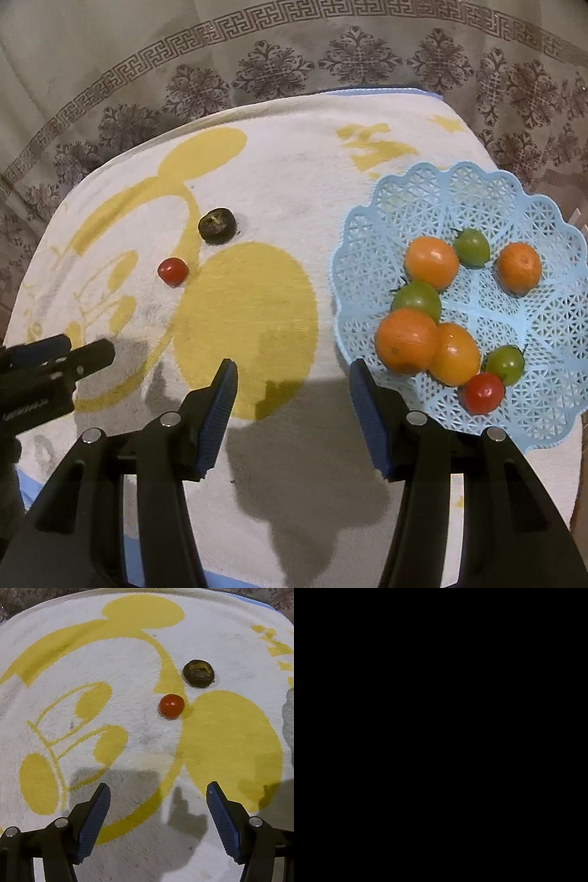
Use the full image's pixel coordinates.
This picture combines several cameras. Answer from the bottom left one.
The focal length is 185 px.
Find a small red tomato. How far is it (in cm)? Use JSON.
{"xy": [172, 706], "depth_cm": 19.7}
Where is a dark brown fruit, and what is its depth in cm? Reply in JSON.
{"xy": [199, 673], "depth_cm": 21.4}
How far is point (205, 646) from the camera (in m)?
0.254
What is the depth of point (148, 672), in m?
0.232
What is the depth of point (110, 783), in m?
0.185
